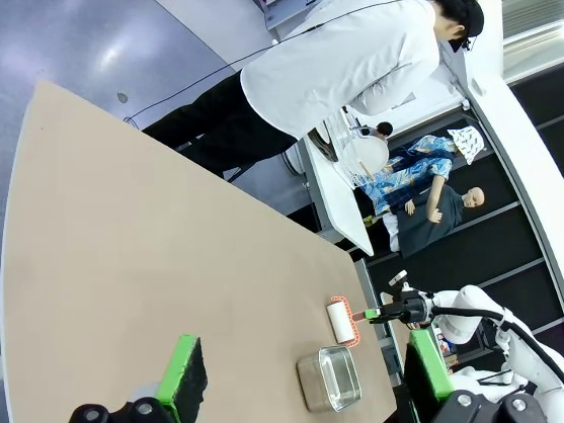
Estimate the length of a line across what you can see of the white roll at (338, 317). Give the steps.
Real size ≈ 10.4 cm
Endpoints: (334, 302), (346, 341)
Apparent size = sqrt((346 - 334)^2 + (341 - 302)^2) = 41 px
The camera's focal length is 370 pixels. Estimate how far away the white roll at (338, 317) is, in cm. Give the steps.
Distance = focal length * real size / apparent size = 370 * 10.4 / 41 = 93.9 cm
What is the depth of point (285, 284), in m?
0.771
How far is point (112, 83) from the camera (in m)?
1.716
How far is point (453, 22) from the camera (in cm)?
98.3
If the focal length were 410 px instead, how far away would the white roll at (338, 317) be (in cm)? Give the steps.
Distance = focal length * real size / apparent size = 410 * 10.4 / 41 = 104.0 cm
